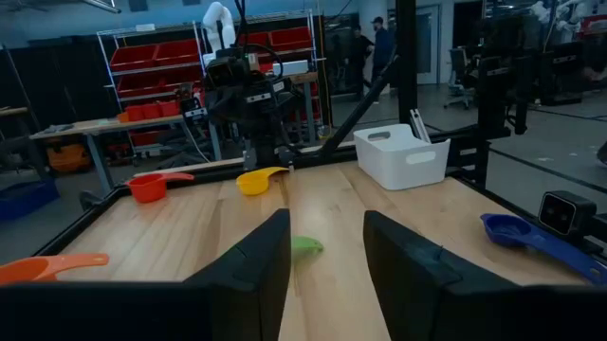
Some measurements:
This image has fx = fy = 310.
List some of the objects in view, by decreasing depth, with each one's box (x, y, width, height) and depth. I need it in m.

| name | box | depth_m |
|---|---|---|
| red storage bin | [130, 131, 32, 15] | 4.037 |
| red storage bin | [269, 27, 43, 24] | 3.917 |
| red storage bin | [160, 66, 42, 26] | 3.894 |
| red storage bin | [117, 74, 44, 24] | 3.863 |
| red storage bin | [155, 40, 44, 26] | 3.850 |
| red storage bin | [110, 45, 47, 27] | 3.765 |
| blue plastic bin | [0, 180, 60, 41] | 2.945 |
| red storage bin | [141, 103, 21, 16] | 2.762 |
| red storage bin | [126, 105, 19, 16] | 2.753 |
| red measuring scoop | [126, 172, 68, 32] | 0.664 |
| white plastic basket | [354, 124, 97, 66] | 0.550 |
| blue measuring scoop | [481, 214, 126, 71] | 0.398 |
| orange measuring scoop | [0, 253, 109, 32] | 0.382 |

